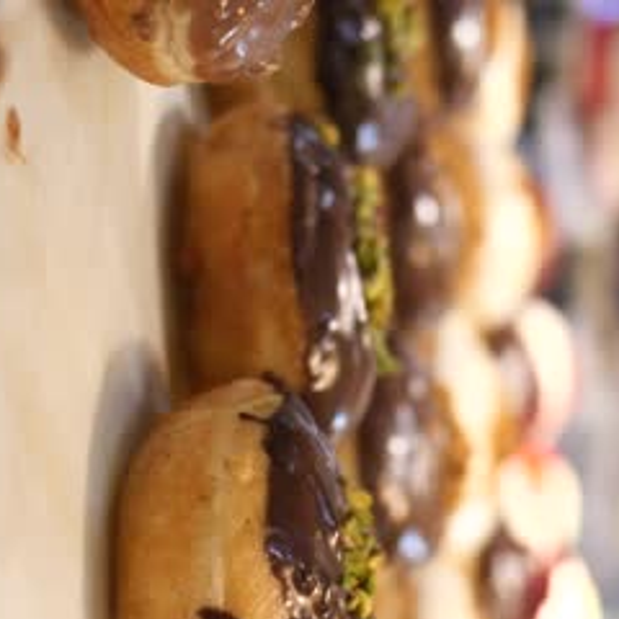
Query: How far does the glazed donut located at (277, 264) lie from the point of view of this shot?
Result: 24.6 inches
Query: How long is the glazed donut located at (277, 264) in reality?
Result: 3.5 inches
